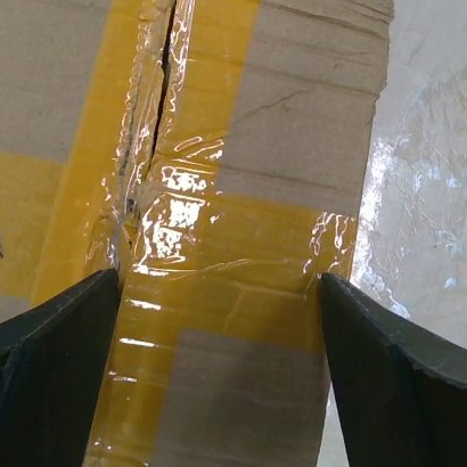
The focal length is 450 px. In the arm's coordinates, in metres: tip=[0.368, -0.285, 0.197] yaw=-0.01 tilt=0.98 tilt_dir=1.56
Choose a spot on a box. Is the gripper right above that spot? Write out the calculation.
Box: pixel (215, 90)
Going straight down, the gripper lands at: (217, 281)
Offset right in the image ≈ -0.002 m
Offset up in the image ≈ 0.066 m
Image right, in the arm's axes = (cos(yaw), sin(yaw)) = (cos(-0.01), sin(-0.01)) = (1.000, -0.010)
Image up, in the arm's axes = (-sin(yaw), cos(yaw)) = (0.010, 1.000)
Move = offset right × image right + offset up × image up = -0.002 × (1.000, -0.010) + 0.066 × (0.010, 1.000) = (-0.001, 0.066) m
Goal = tip + move = (0.368, -0.285) + (-0.001, 0.066) = (0.367, -0.219) m
Distance to move = √((-0.001)² + 0.066²) = 0.066 m
Lined up (within 0.02 m)? 0.066 ≥ 0.02, so no
